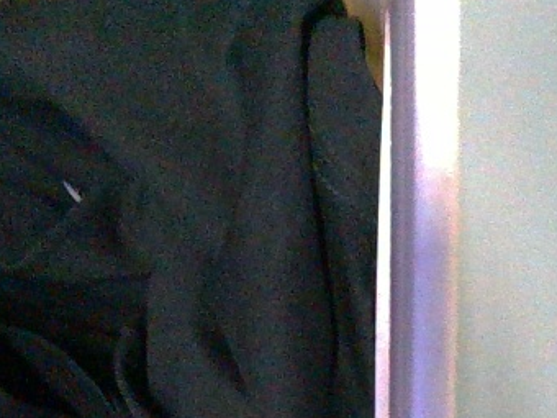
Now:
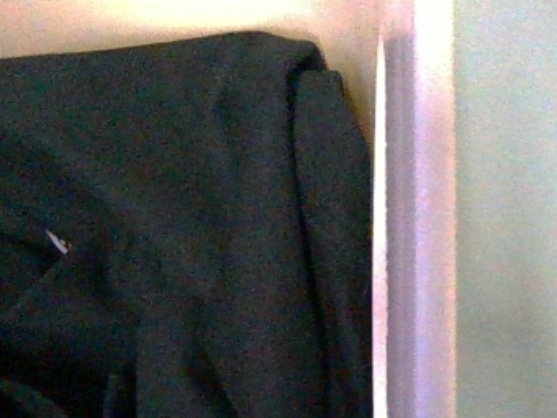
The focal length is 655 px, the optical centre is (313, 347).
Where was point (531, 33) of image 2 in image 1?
[508, 140]
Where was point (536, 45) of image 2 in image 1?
[511, 148]
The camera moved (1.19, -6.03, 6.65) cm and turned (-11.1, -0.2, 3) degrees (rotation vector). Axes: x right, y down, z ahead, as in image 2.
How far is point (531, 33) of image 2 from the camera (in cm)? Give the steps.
In image 1: (508, 140)
Lens distortion: small
Corrected for the turn = (508, 140) rotated by (11.1, 0.2, -3) degrees = (512, -22)
Parallax in y = -22 - 33 = -55 px
Pixels from centre = -22 - 347 = -369 px
Depth = (focal length · move down - pixels from centre · move ahead) / parallax = (655 · (-6.03) - (-369) · 6.65) / (-55) = (-3949.65 - (-2453.85)) / (-55) = -1495.8 / (-55) = 27.2 cm
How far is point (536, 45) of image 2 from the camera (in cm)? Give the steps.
In image 1: (511, 148)
Lens distortion: small
Corrected for the turn = (511, 148) rotated by (11.1, 0.2, -3) degrees = (515, -13)
Parallax in y = -13 - 45 = -58 px
Pixels from centre = -13 - 347 = -360 px
Depth = (focal length · move down - pixels from centre · move ahead) / parallax = (655 · (-6.03) - (-360) · 6.65) / (-58) = (-3949.65 - (-2394)) / (-58) = -1555.65 / (-58) = 26.8 cm
